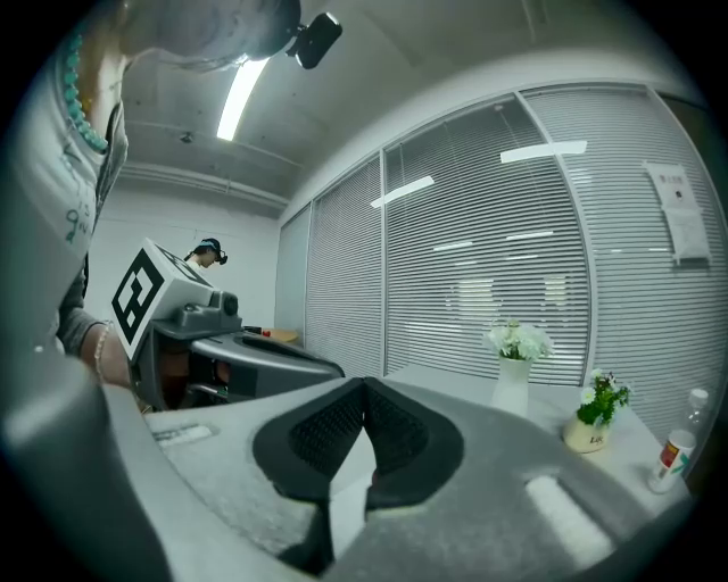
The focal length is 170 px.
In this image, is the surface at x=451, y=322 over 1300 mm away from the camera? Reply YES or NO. NO
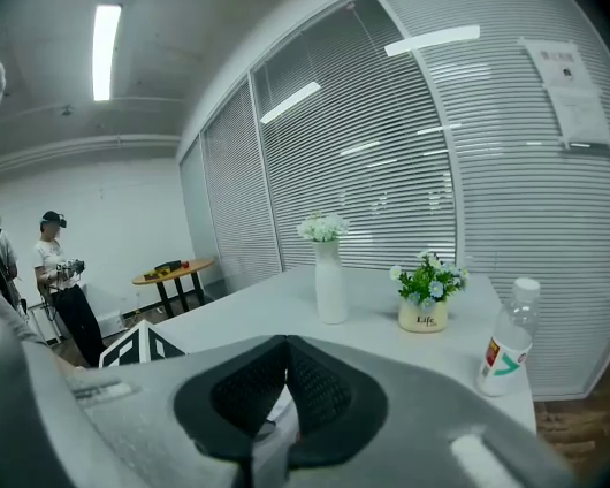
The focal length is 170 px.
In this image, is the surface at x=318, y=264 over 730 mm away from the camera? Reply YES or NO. NO
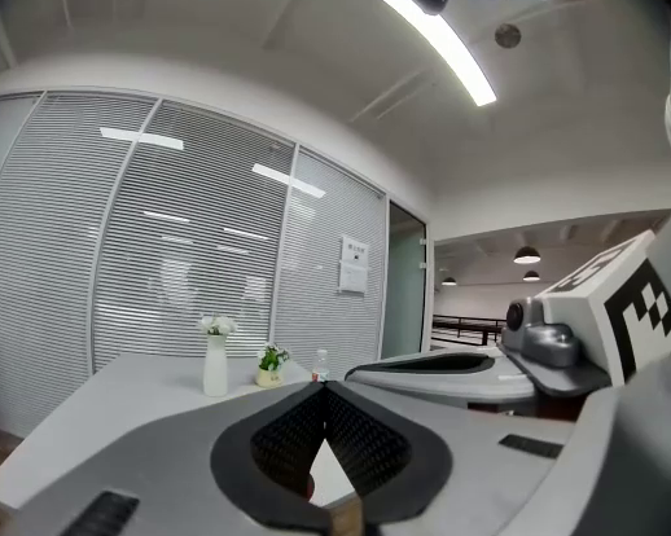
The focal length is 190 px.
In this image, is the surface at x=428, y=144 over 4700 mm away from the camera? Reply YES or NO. NO
